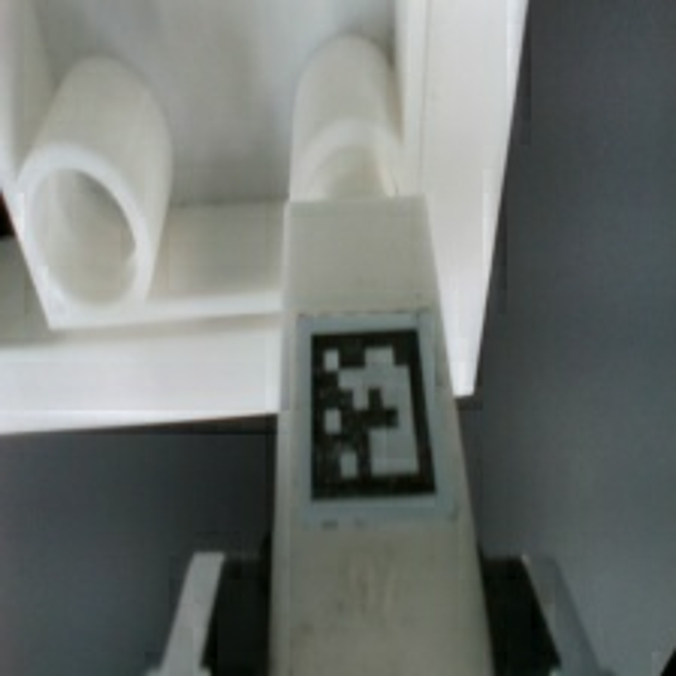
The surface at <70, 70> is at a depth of 130 mm.
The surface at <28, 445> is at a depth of 196 mm.
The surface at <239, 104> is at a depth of 139 mm.
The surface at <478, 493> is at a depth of 221 mm.
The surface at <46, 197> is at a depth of 126 mm.
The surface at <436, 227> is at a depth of 125 mm.
